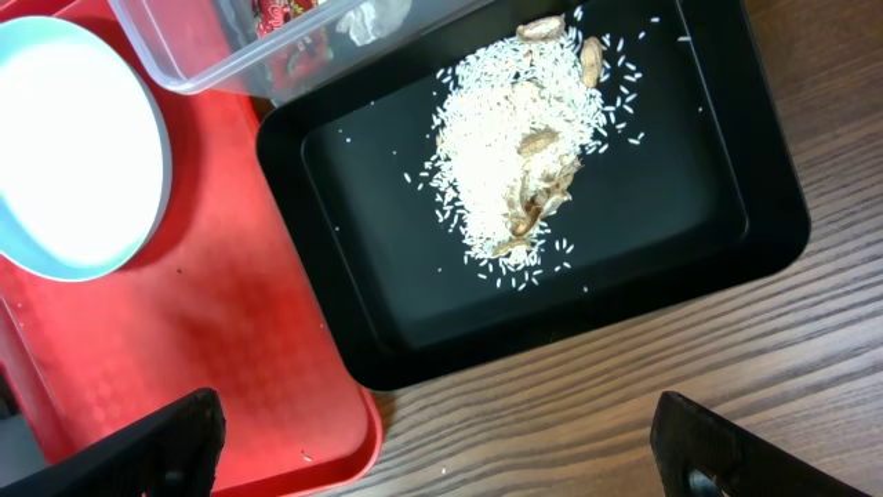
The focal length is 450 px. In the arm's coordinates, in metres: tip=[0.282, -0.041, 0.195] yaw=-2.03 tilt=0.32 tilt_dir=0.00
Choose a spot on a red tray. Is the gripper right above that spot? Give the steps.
Red tray: at (200, 318)
Where the gripper would land: (484, 258)
Gap right in the image: about -0.215 m
Gap up in the image: about -0.053 m
Image right, in the arm's axes = (cos(yaw), sin(yaw)) = (cos(-2.03), sin(-2.03)) = (-0.443, -0.896)
Image up, in the arm's axes = (-sin(yaw), cos(yaw)) = (0.896, -0.443)
Move = gap right * image right + gap up * image up = -0.215 * (-0.443, -0.896) + (-0.053) * (0.896, -0.443) = (0.048, 0.216) m
New position = tip + move = (0.282, -0.041) + (0.048, 0.216) = (0.330, 0.175) m
Distance to move = sqrt(0.048^2 + 0.216^2) = 0.221 m
Lined up (within 0.02 m)? 0.221 >= 0.02, so no
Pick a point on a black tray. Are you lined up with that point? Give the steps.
Black tray: at (685, 220)
Where the gripper would land: (484, 258)
Gap right in the image: about 0.120 m
Gap up in the image: about 0.027 m
Image right, in the arm's axes = (cos(yaw), sin(yaw)) = (cos(-2.03), sin(-2.03)) = (-0.443, -0.896)
Image up, in the arm's axes = (-sin(yaw), cos(yaw)) = (0.896, -0.443)
Move = gap right * image right + gap up * image up = 0.120 * (-0.443, -0.896) + 0.027 * (0.896, -0.443) = (-0.029, -0.119) m
New position = tip + move = (0.282, -0.041) + (-0.029, -0.119) = (0.253, -0.160) m
Distance to move = sqrt((-0.029)^2 + (-0.119)^2) = 0.122 m
Lined up (within 0.02 m)? 0.122 >= 0.02, so no
